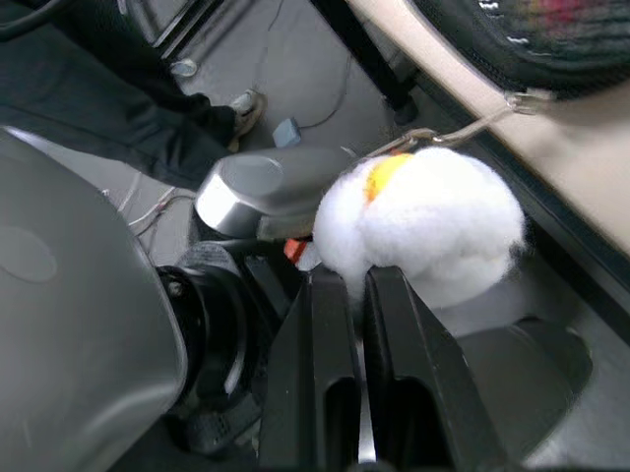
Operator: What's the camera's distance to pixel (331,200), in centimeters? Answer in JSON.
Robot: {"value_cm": 9.6}
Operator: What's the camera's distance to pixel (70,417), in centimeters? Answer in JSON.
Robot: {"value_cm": 10.8}
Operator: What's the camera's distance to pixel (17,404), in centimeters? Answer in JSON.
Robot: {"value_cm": 10.2}
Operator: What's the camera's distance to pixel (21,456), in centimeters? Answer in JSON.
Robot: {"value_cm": 10.2}
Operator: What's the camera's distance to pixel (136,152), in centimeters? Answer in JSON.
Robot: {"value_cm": 83.2}
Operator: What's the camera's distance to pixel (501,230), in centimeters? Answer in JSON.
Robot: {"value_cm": 9.7}
